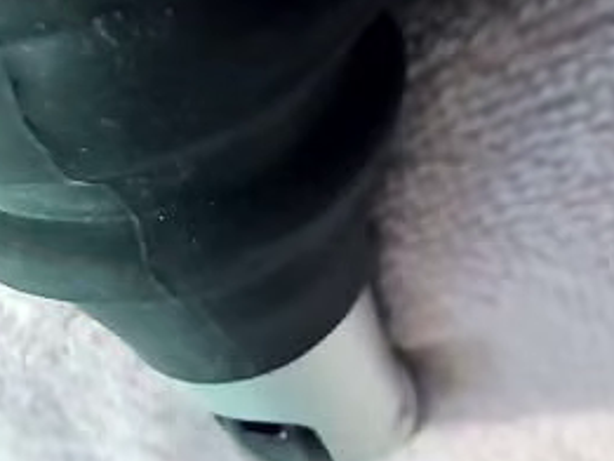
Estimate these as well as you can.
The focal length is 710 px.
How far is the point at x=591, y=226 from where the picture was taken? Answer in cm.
7.7 cm
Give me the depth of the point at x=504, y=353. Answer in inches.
3.8 in
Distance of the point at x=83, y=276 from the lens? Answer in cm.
6.9 cm
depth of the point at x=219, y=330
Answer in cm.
7.4 cm
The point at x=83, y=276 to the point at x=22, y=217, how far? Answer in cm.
0.7 cm
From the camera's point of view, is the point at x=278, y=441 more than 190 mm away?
no
